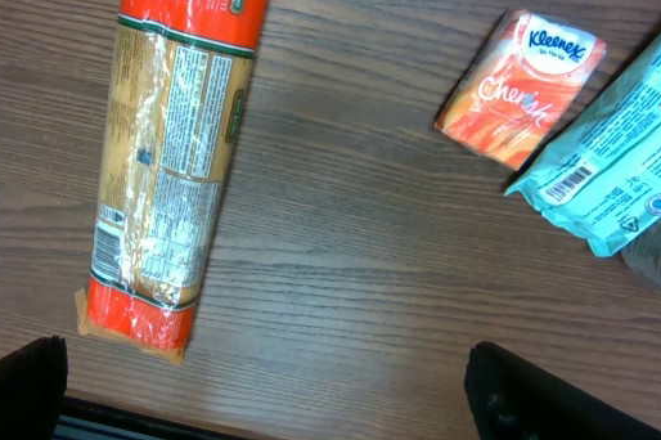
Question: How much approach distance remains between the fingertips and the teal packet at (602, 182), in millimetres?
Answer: Estimated 152 millimetres.

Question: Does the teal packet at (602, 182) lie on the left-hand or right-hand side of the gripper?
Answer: Right, I think.

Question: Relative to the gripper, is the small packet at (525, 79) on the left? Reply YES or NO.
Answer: NO

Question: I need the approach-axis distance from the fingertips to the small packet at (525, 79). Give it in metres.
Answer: Approximately 0.158 metres.

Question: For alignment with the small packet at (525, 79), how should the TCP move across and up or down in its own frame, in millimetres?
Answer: It's 135 millimetres right and 42 millimetres up in the gripper's frame.

